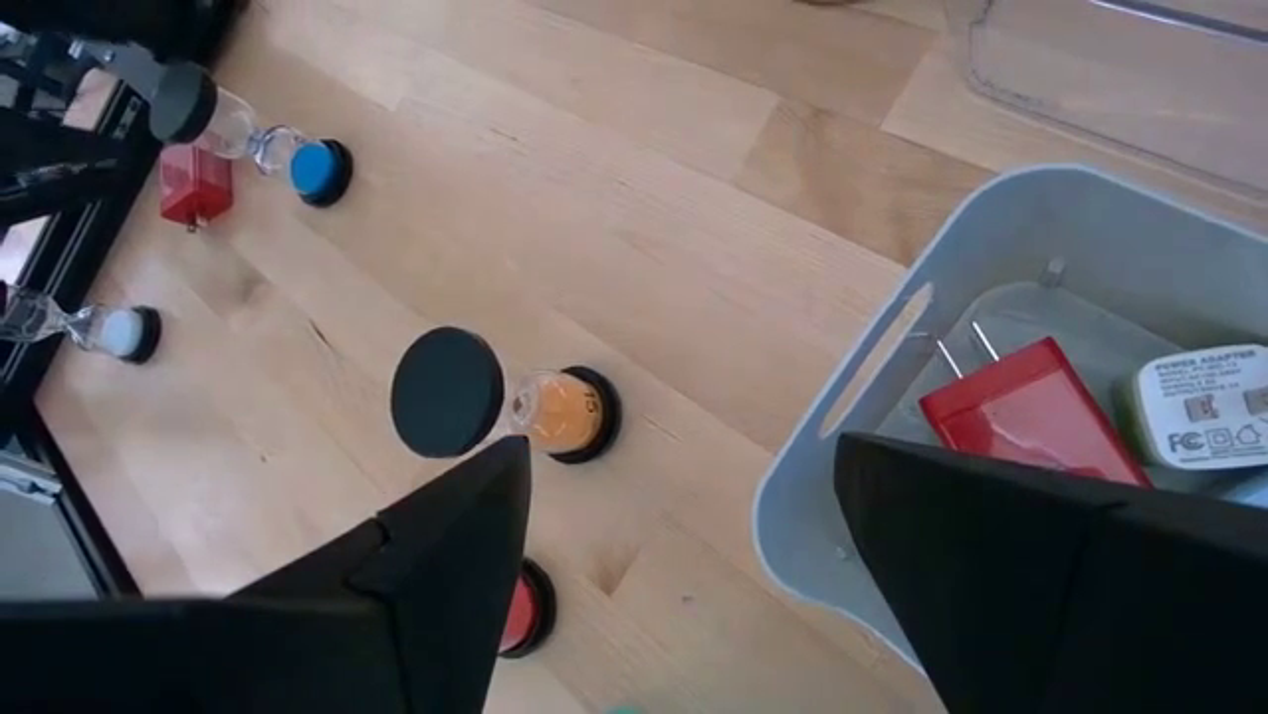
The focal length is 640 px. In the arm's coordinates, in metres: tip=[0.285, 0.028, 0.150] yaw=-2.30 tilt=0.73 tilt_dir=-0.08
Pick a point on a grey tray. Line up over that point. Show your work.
Grey tray: pixel (870, 397)
Where the gripper would land: (826, 474)
Gap right in the image ~ 0.011 m
Gap up in the image ~ 0.026 m
Image right, in the arm's axes = (cos(yaw), sin(yaw)) = (cos(-2.30), sin(-2.30)) = (-0.666, -0.746)
Image up, in the arm's axes = (-sin(yaw), cos(yaw)) = (0.746, -0.666)
Move = gap right * image right + gap up * image up = 0.011 * (-0.666, -0.746) + 0.026 * (0.746, -0.666) = (0.012, -0.026) m
New position = tip + move = (0.285, 0.028) + (0.012, -0.026) = (0.297, 0.002) m
Length of the move = sqrt(0.012**2 + (-0.026)**2) = 0.029 m
Already lined up (within 0.02 m)? 0.029 >= 0.02, so no
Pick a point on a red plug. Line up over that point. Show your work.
Red plug: pixel (1021, 405)
Where the gripper would land: (826, 474)
Gap right in the image ~ 0.056 m
Gap up in the image ~ 0.022 m
Image right, in the arm's axes = (cos(yaw), sin(yaw)) = (cos(-2.30), sin(-2.30)) = (-0.666, -0.746)
Image up, in the arm's axes = (-sin(yaw), cos(yaw)) = (0.746, -0.666)
Move = gap right * image right + gap up * image up = 0.056 * (-0.666, -0.746) + 0.022 * (0.746, -0.666) = (-0.021, -0.056) m
New position = tip + move = (0.285, 0.028) + (-0.021, -0.056) = (0.264, -0.028) m
Length of the move = sqrt((-0.021)**2 + (-0.056)**2) = 0.060 m
Already lined up (within 0.02 m)? 0.060 >= 0.02, so no
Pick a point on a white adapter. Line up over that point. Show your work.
White adapter: pixel (1209, 405)
Where the gripper would land: (826, 474)
Gap right in the image ~ 0.100 m
Gap up in the image ~ 0.018 m
Image right, in the arm's axes = (cos(yaw), sin(yaw)) = (cos(-2.30), sin(-2.30)) = (-0.666, -0.746)
Image up, in the arm's axes = (-sin(yaw), cos(yaw)) = (0.746, -0.666)
Move = gap right * image right + gap up * image up = 0.100 * (-0.666, -0.746) + 0.018 * (0.746, -0.666) = (-0.053, -0.087) m
New position = tip + move = (0.285, 0.028) + (-0.053, -0.087) = (0.232, -0.059) m
Length of the move = sqrt((-0.053)**2 + (-0.087)**2) = 0.102 m
Already lined up (within 0.02 m)? 0.102 >= 0.02, so no
